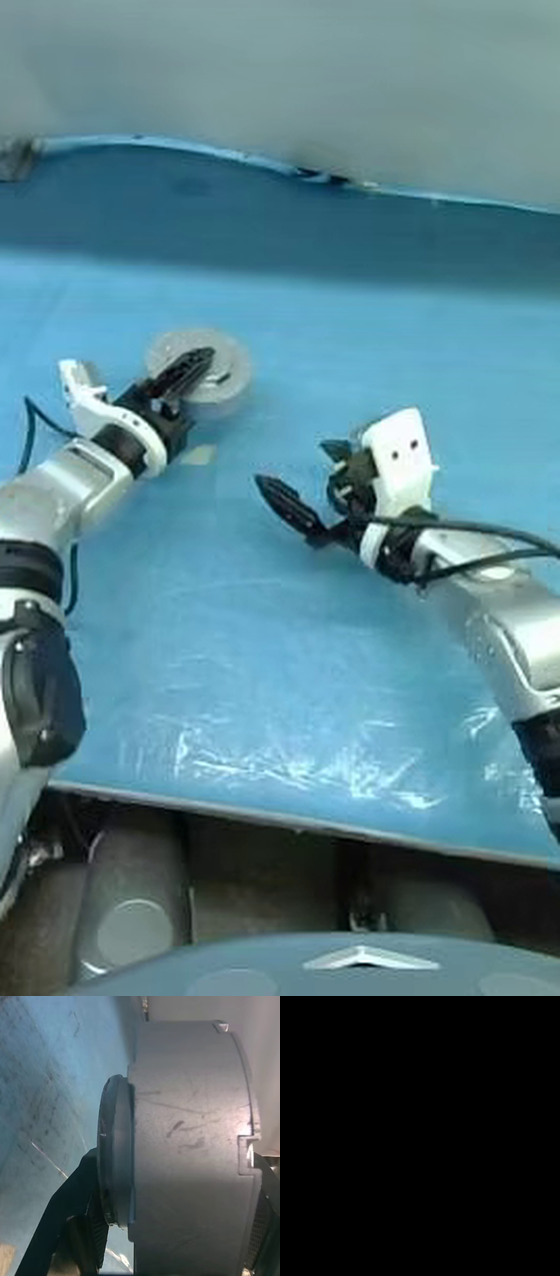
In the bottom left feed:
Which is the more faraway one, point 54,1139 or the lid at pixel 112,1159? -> point 54,1139
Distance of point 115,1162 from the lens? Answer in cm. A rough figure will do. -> 6 centimeters
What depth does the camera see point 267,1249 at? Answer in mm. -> 62 millimeters
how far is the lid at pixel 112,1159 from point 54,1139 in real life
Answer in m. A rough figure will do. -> 0.10 meters
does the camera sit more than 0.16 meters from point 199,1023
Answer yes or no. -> no
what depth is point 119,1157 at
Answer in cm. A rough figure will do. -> 6 centimeters
